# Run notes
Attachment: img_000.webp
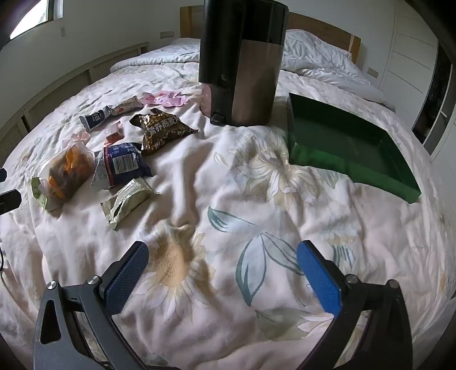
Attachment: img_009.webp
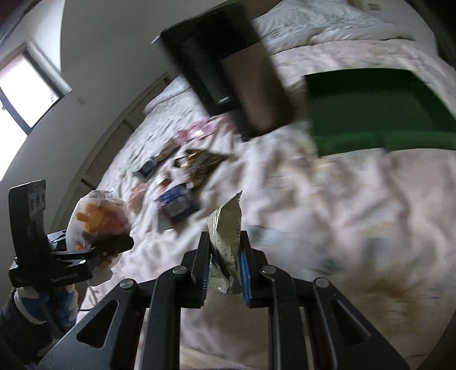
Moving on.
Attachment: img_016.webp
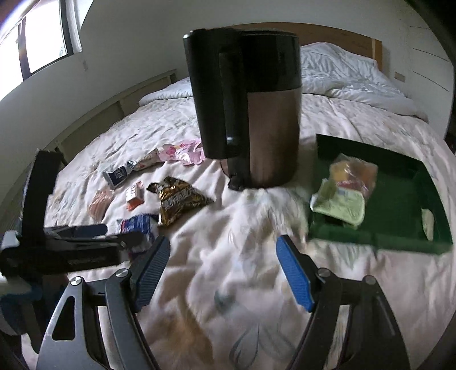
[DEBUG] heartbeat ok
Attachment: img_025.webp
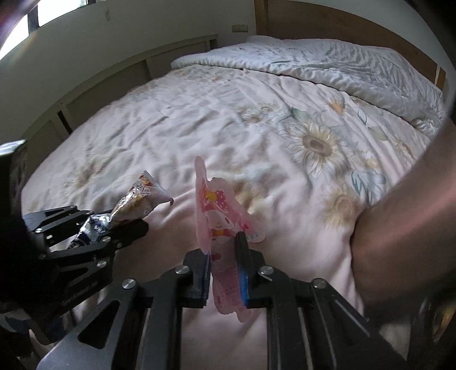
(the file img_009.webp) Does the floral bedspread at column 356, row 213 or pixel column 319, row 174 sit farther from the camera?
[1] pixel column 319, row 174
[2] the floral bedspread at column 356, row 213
1
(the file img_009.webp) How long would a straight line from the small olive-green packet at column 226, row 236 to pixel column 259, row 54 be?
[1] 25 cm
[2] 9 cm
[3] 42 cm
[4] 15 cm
1
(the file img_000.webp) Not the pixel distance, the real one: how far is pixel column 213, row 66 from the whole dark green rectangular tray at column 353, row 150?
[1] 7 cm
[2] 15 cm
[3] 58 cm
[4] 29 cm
4
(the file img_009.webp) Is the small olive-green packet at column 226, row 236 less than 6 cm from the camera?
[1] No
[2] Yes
1
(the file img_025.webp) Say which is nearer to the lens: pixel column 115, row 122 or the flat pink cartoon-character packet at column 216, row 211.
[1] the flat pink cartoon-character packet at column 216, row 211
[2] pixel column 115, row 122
1
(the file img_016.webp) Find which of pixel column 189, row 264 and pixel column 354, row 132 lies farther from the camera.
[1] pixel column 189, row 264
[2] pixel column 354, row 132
2
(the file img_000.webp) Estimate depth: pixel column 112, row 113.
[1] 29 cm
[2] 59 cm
1
